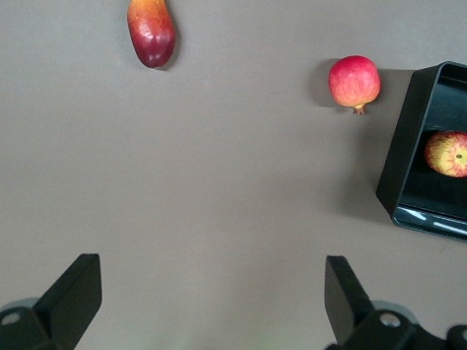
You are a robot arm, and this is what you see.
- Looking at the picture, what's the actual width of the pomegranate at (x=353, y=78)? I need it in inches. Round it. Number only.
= 3
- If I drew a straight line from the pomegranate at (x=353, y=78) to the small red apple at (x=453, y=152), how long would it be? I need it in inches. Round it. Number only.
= 7
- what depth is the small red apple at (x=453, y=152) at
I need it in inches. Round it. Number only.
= 22
